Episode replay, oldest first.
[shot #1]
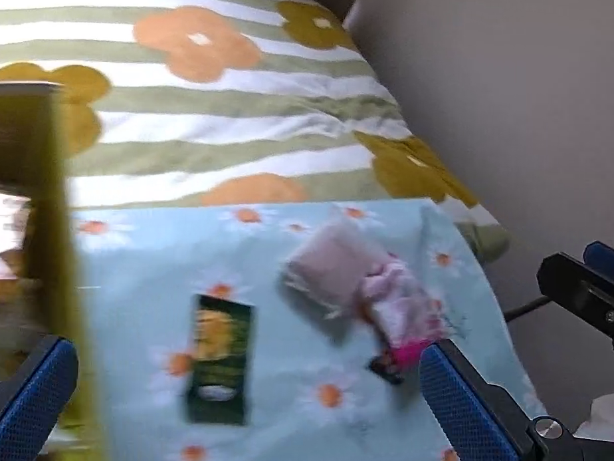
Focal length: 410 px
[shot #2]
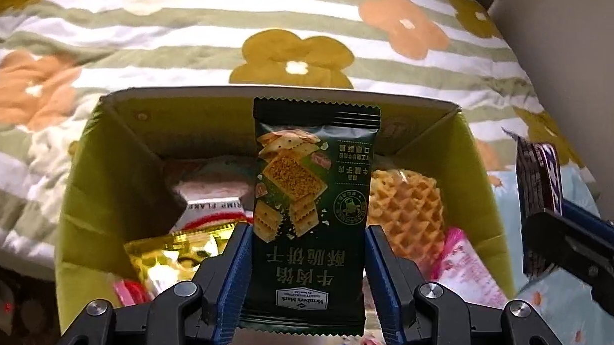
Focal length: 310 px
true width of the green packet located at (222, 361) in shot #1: 4.6 cm
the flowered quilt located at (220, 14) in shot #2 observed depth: 69.8 cm
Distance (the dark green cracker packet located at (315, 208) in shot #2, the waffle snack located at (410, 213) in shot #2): 13.4 cm
